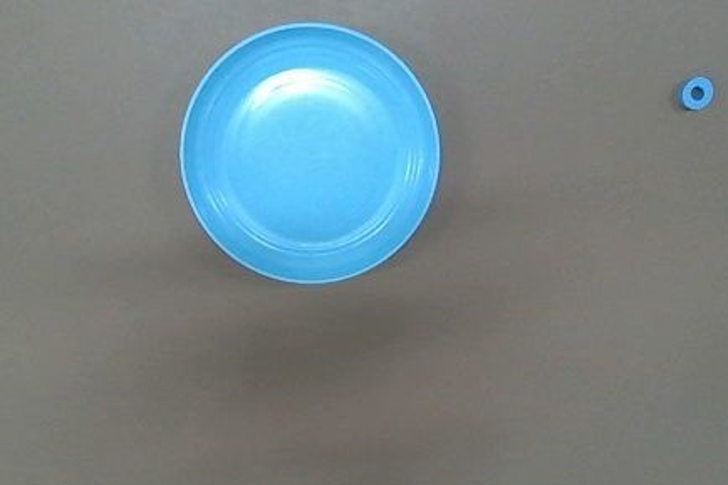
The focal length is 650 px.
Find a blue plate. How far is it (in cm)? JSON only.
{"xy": [311, 155], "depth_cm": 51.0}
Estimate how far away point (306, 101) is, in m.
0.500
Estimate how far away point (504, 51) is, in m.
0.502
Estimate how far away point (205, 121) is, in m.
0.493
